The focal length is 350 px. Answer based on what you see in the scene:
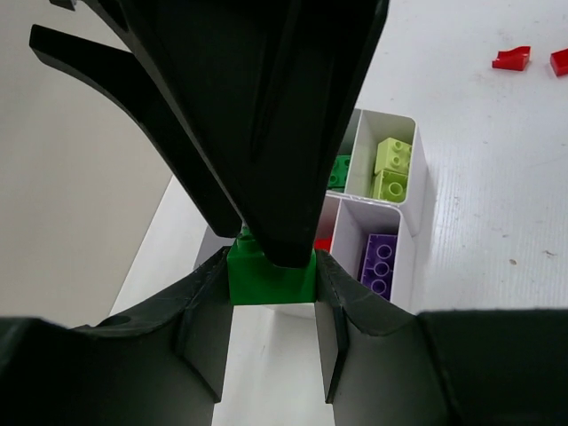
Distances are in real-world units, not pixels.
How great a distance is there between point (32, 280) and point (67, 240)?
0.061 meters

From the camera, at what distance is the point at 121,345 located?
0.161 ft

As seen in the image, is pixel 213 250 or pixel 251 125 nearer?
pixel 251 125

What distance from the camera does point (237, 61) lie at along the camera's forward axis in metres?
0.087

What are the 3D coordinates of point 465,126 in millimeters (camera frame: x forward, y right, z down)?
(372, 193, -99)

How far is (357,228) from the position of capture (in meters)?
0.327

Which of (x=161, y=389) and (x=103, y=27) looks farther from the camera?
(x=103, y=27)

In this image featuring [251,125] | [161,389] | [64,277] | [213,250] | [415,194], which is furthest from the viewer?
[64,277]

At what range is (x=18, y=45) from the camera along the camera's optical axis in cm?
38.4

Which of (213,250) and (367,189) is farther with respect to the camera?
(367,189)

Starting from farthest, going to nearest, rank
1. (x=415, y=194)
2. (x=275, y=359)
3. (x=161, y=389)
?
1. (x=275, y=359)
2. (x=415, y=194)
3. (x=161, y=389)

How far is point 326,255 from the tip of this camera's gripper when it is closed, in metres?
0.027

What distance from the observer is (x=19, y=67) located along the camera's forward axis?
0.387 metres

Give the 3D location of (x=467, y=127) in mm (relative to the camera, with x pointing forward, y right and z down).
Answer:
(370, 194, -97)

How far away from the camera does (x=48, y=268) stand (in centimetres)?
42.9

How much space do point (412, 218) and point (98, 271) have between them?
42.1 cm

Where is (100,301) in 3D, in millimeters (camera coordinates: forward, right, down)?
(490, -265, 119)

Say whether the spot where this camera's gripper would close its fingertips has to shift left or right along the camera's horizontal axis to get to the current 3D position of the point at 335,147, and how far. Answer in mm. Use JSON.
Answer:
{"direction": "right", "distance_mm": 20}

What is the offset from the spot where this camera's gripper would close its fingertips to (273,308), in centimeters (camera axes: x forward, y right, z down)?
(22.5, -0.8, 8.1)

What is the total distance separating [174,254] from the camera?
1.623 ft

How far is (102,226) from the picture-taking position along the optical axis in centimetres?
48.4

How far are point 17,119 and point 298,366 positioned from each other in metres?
0.412

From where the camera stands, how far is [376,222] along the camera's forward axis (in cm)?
31.3

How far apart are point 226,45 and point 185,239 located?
1.444ft

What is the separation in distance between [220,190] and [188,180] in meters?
0.016

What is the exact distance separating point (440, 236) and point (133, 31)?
321 millimetres

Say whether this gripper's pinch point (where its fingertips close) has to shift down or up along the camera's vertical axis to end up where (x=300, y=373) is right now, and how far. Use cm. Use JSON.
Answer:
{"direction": "down", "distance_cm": 13.6}
